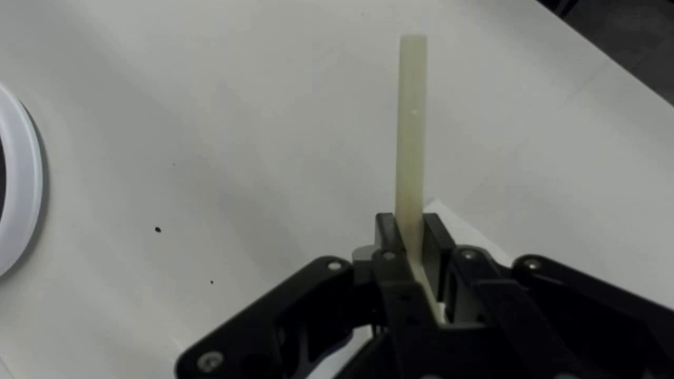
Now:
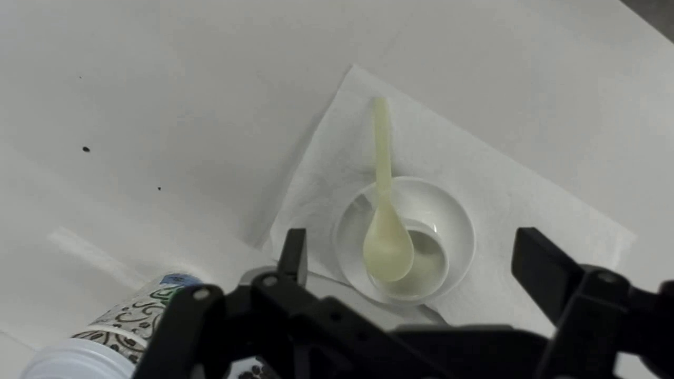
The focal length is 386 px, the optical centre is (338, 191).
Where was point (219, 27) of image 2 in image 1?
[310, 140]
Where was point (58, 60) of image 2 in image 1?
[160, 146]
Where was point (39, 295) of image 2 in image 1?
[69, 364]
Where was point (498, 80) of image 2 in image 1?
[608, 245]
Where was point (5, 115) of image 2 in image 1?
[102, 185]
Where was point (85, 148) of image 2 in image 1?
[157, 228]
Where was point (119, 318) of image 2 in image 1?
out of view
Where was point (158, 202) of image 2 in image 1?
[207, 296]
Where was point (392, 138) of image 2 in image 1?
hidden
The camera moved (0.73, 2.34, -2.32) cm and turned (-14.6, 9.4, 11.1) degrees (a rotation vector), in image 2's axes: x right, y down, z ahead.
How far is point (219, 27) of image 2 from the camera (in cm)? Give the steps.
Same point in image 1: (310, 140)
Lens distortion: small
Corrected for the turn = (310, 140) rotated by (14.6, -9.4, -11.1) degrees = (220, 45)
Shift in y = 45 - 27 = 18 px
Pixels from centre = 45 - 191 = -146 px
Depth = (focal length · move down - pixels from centre · move ahead) / shift = (386 · 2.34 - (-146) · (-2.32)) / 18 = (903.24 - 338.72) / 18 = 564.52 / 18 = 31.4 cm
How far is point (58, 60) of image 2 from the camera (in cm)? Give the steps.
Same point in image 1: (160, 146)
Lens distortion: small
Corrected for the turn = (160, 146) rotated by (14.6, -9.4, -11.1) degrees = (46, 80)
Shift in y = 80 - 60 = 20 px
Pixels from centre = 80 - 191 = -111 px
Depth = (focal length · move down - pixels from centre · move ahead) / shift = (386 · 2.34 - (-111) · (-2.32)) / 20 = (903.24 - 257.52) / 20 = 645.72 / 20 = 32.3 cm
